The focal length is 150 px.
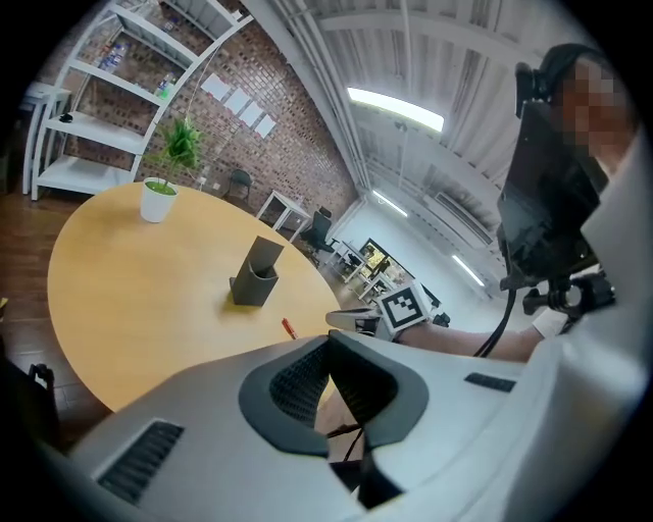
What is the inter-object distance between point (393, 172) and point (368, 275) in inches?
113.64

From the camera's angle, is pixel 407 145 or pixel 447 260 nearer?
pixel 407 145

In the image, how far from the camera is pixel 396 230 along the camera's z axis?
444.6 centimetres

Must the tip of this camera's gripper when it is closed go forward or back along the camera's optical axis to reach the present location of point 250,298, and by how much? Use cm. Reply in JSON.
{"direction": "forward", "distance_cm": 24.1}

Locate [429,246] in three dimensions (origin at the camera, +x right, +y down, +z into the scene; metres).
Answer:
(3.011, -0.392, 4.131)

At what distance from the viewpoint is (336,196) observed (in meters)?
4.461

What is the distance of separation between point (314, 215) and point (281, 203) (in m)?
0.761

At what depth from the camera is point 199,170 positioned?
1.458 meters

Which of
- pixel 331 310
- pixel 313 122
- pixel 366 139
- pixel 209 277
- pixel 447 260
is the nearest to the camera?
pixel 209 277

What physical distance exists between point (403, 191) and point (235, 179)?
352.8 centimetres

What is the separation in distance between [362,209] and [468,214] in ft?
10.148

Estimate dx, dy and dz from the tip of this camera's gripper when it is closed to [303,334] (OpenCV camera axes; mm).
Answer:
(-80, 163, 299)

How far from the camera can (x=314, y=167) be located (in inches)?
119.03

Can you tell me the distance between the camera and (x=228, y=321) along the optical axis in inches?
11.08

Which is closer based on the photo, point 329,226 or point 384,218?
point 329,226

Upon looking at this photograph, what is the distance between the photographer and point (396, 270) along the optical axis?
4.393 meters

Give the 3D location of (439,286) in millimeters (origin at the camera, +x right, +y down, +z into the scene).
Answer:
(3301, 833, 3980)

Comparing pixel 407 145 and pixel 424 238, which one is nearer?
pixel 407 145

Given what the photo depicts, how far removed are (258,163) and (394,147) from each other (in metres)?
2.465

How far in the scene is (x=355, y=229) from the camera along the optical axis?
481.8 cm

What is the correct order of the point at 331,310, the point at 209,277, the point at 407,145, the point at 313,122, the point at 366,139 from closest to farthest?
the point at 209,277 < the point at 331,310 < the point at 407,145 < the point at 313,122 < the point at 366,139

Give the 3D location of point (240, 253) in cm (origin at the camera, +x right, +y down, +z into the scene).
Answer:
(-31.5, -2.1, 50.3)

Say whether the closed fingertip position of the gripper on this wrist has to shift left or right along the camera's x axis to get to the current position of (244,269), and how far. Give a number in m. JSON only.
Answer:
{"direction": "left", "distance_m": 0.206}

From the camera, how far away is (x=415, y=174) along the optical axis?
8.881 feet

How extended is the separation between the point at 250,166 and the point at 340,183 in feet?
8.953

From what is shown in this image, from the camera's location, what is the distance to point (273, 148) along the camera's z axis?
6.720 feet

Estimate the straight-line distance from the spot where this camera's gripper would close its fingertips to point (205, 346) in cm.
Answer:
26.6
